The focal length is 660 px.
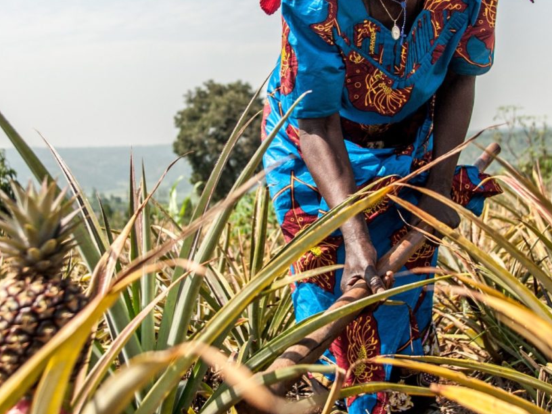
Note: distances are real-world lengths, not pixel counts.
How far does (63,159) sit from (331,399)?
88cm

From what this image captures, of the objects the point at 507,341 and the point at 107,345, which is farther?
the point at 507,341

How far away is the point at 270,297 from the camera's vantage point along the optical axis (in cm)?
246

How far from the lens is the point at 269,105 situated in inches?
86.7

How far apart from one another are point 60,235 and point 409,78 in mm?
1424

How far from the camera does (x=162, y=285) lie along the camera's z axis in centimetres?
176

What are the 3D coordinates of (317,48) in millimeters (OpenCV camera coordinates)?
(129, -494, 2009)

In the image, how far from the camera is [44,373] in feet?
3.06

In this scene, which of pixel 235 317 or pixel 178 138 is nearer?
pixel 235 317

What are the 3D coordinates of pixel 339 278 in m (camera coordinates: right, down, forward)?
(0.21, 0.23, 2.22)

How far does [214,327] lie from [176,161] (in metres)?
0.42

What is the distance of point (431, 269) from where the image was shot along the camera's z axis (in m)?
1.14

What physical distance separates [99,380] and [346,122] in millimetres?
1410

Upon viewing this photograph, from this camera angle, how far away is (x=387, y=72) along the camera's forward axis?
2.14 m

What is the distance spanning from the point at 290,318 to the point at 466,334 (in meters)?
0.74

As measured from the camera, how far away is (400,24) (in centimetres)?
210

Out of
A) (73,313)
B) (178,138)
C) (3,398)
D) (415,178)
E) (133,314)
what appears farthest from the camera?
(178,138)

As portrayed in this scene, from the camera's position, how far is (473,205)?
2361 millimetres

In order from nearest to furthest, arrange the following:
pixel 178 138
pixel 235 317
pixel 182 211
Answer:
pixel 235 317 → pixel 182 211 → pixel 178 138

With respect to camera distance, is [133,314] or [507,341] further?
[507,341]

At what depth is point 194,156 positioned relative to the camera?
5037 cm

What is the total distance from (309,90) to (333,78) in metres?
0.09

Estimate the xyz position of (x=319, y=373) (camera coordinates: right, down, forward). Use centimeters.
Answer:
(11, 40, 164)
